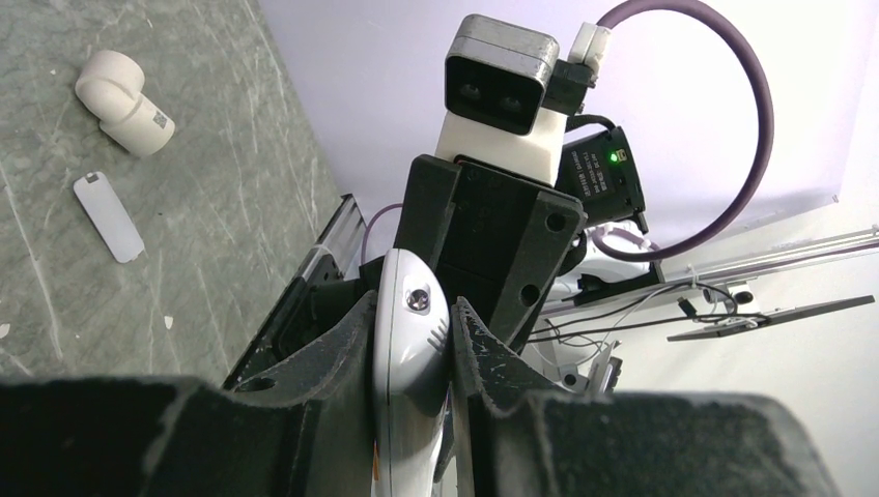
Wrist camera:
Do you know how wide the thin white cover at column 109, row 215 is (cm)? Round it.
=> 2
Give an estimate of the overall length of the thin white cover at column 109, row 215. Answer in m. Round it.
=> 0.06
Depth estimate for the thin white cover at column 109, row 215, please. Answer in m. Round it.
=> 0.30
